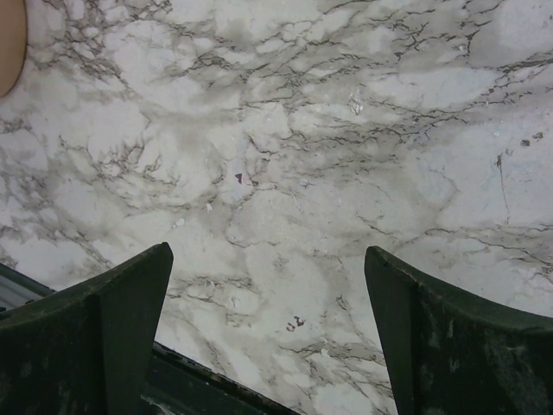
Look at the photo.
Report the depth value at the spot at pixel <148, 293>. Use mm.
125
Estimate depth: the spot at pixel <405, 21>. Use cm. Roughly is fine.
22
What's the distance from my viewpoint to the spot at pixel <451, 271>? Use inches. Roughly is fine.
9
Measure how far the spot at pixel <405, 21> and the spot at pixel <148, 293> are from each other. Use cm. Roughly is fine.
22
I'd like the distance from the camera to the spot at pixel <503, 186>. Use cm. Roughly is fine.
21
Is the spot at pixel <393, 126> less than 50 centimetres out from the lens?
Yes
